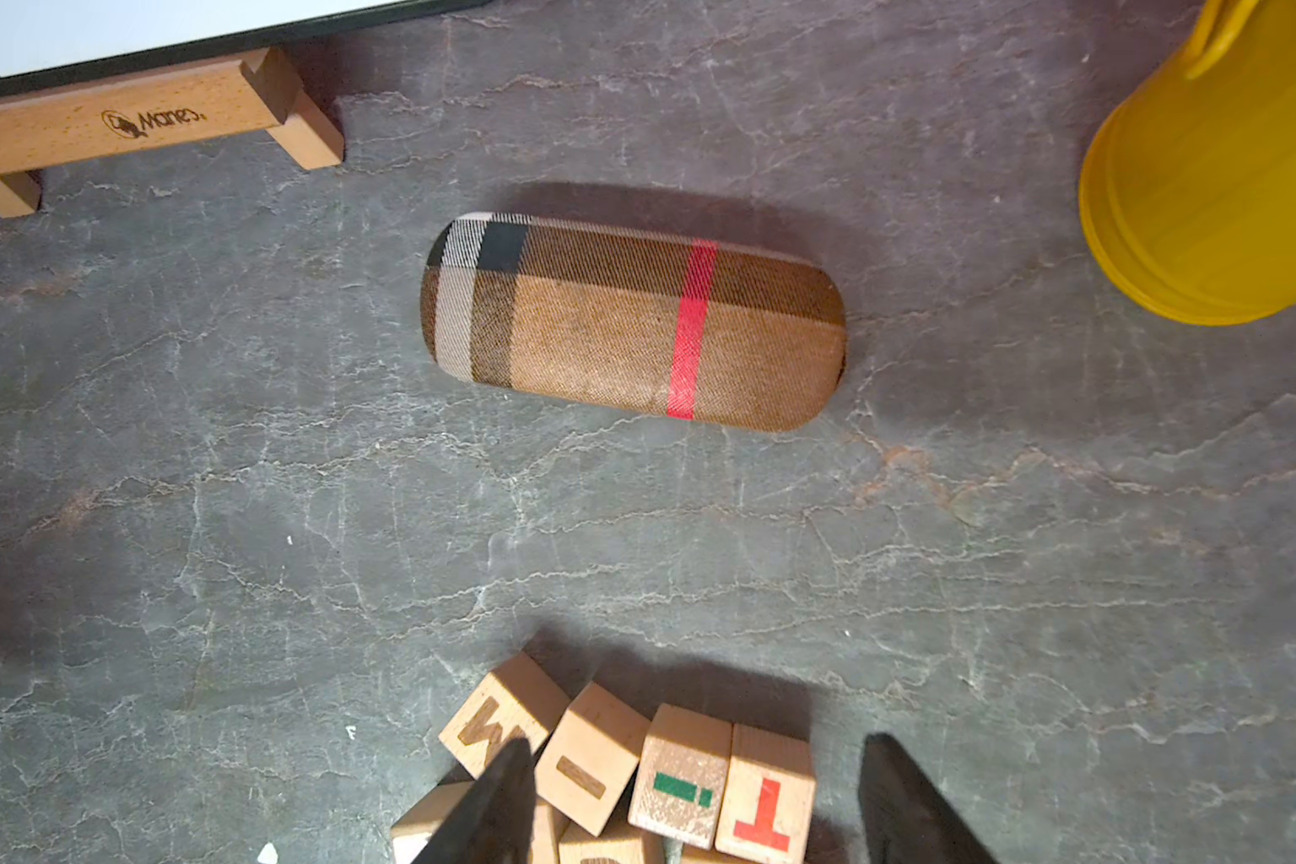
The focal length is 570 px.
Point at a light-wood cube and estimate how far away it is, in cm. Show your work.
Location: (592, 753)
Endpoints: (552, 735), (629, 778)
Apparent size = √((629 − 552)² + (778 − 735)²) = 88 px
Physical size ≈ 3.0 cm
Depth = focal length × physical size / apparent size = 570 × 3.0 / 88 = 19.4 cm
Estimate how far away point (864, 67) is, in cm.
23.4
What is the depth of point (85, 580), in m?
0.258
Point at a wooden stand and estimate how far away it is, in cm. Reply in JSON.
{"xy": [164, 114], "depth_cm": 20.7}
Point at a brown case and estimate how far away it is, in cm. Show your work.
Location: (620, 318)
Endpoints: (422, 289), (845, 351)
Apparent size = √((845 − 422)² + (351 − 289)²) = 428 px
Physical size ≈ 15.8 cm
Depth = focal length × physical size / apparent size = 570 × 15.8 / 428 = 21.0 cm
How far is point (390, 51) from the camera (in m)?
0.259
